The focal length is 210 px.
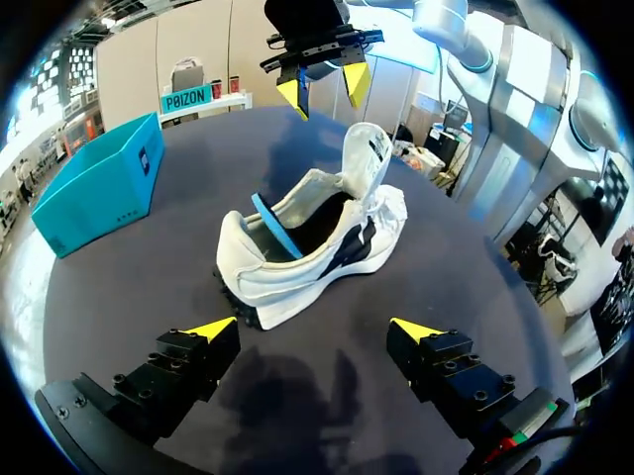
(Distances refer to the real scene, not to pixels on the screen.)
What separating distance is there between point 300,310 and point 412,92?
3213mm

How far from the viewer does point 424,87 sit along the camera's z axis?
2009mm

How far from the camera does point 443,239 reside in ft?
1.100

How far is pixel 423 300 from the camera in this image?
0.251 m

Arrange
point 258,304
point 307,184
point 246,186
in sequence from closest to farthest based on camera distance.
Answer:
point 258,304 → point 307,184 → point 246,186

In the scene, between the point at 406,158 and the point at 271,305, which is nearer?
the point at 271,305

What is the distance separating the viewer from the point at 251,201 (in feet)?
1.136

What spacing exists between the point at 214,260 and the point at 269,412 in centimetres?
20.0

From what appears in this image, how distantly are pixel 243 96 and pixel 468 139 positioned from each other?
258.0 centimetres

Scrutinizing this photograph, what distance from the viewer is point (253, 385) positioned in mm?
167

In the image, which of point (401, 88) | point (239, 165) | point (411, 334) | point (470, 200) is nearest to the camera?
point (411, 334)

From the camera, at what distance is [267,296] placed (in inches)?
6.92

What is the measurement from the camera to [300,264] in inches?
6.64

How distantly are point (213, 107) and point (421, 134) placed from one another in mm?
2572

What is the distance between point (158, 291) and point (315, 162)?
408 mm

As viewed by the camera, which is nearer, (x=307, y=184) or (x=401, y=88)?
(x=307, y=184)

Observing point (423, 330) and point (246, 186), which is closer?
point (423, 330)

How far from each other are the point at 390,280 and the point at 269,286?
0.565 feet

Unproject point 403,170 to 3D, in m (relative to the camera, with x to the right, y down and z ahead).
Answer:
(0.233, -0.190, 0.496)

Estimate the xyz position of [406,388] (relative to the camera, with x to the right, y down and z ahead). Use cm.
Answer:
(10.1, 16.1, 17.4)

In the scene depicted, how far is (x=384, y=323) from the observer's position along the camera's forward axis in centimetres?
22.7

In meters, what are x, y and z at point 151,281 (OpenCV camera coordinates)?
(-0.227, 0.054, 0.221)

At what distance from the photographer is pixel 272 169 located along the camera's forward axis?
1.385 ft
